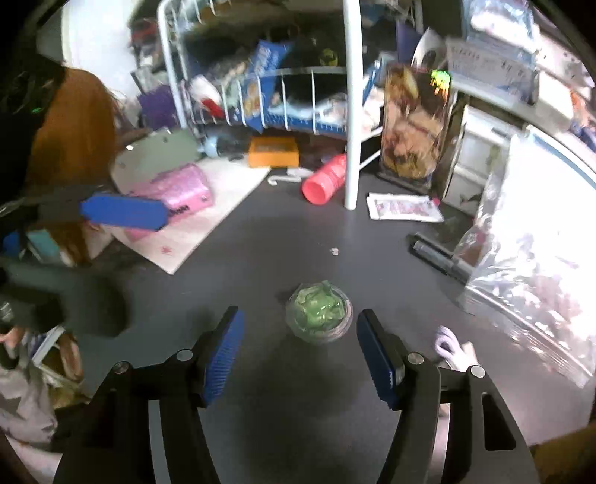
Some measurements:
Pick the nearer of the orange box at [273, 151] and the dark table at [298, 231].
the dark table
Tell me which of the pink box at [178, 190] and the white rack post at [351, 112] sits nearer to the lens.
the white rack post
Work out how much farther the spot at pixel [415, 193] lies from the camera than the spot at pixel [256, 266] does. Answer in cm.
6 centimeters
